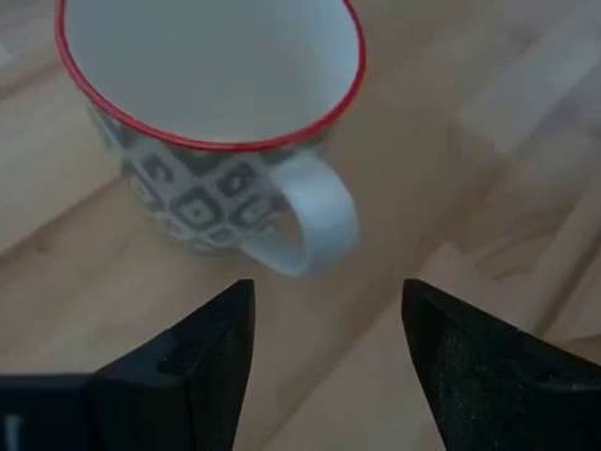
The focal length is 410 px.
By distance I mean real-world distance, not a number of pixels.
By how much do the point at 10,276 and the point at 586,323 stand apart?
0.943 feet

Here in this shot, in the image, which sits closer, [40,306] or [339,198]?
[339,198]

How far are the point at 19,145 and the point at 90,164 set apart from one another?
0.035m

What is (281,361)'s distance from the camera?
181 millimetres

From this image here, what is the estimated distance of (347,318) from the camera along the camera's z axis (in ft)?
0.643

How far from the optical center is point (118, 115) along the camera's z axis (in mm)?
97

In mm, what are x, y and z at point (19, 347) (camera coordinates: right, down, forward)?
(-115, 50, 162)

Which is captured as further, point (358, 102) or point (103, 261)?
point (358, 102)

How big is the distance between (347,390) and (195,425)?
0.439ft

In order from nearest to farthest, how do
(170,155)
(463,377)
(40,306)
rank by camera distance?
(463,377) → (170,155) → (40,306)

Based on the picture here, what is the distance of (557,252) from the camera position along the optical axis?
0.778 feet

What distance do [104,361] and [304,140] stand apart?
128 millimetres

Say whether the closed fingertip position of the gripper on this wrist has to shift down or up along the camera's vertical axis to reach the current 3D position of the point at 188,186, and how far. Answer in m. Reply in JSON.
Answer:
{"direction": "up", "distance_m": 0.031}

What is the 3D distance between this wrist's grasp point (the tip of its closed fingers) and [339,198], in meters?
0.028

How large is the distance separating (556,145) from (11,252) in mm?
324

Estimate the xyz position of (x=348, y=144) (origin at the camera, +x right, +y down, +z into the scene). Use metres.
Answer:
(0.028, -0.048, 0.240)

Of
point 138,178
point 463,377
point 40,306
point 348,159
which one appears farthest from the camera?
point 348,159

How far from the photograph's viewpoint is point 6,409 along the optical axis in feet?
0.111

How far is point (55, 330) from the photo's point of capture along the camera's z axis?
0.168 m

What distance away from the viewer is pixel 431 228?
0.227m

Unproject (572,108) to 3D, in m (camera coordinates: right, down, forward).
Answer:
(0.197, -0.085, 0.293)

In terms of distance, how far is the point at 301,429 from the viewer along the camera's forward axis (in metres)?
0.171

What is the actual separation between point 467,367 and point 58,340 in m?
0.163

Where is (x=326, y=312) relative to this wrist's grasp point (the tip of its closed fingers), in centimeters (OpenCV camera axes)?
(0.3, 2.2, 8.5)

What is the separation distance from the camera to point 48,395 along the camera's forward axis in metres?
0.034

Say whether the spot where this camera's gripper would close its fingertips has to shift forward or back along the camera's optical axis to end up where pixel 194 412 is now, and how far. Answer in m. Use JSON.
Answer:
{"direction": "back", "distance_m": 0.049}

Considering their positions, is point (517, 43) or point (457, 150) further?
point (517, 43)
